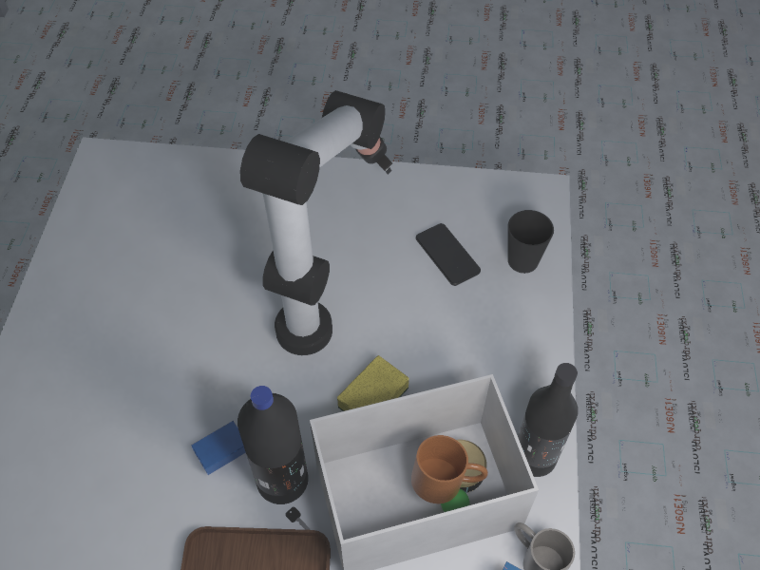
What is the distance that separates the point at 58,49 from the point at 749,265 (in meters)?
2.530

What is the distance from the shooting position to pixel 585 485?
2.206 meters

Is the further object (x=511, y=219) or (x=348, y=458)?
(x=511, y=219)

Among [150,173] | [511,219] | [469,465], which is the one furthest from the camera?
[150,173]

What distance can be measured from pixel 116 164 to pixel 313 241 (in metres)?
0.483

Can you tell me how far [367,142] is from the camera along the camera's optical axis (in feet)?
4.775

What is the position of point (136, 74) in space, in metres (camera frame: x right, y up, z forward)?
(-0.886, 0.765, 3.085)

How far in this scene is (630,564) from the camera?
6.861ft

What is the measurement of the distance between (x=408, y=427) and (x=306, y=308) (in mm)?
271

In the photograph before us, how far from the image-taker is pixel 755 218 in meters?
2.710

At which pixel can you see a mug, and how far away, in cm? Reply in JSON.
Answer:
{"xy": [443, 466], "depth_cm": 139.5}

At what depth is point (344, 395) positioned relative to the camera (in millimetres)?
1483

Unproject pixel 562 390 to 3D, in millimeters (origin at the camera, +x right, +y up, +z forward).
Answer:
(265, -153, 1229)

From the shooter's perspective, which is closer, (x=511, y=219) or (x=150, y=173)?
(x=511, y=219)

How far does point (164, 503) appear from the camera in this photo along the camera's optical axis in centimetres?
141.3

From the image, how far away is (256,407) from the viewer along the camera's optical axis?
1.180 metres

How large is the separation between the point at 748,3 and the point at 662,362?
1722 millimetres

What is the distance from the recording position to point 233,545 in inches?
53.93
